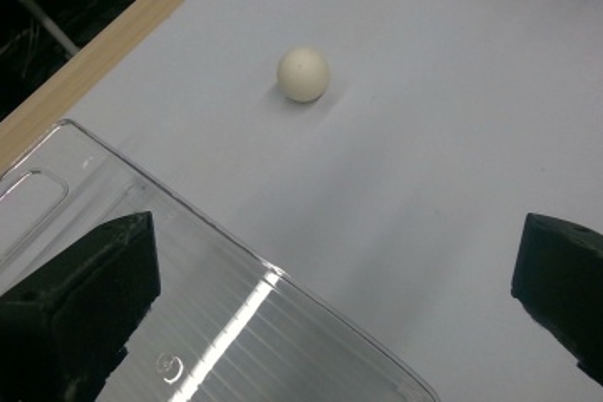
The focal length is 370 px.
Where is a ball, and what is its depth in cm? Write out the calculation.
Pixel: (305, 76)
Edges: (304, 47), (304, 103)
Span in pixels = 103 − 47 = 56 px
Actual span ≈ 4.0 cm
Depth = focal length × actual span ÷ span in pixels = 370 × 4.0 ÷ 56 = 26.4 cm
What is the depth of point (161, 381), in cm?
22.3
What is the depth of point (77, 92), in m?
0.384
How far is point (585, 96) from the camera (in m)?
0.252
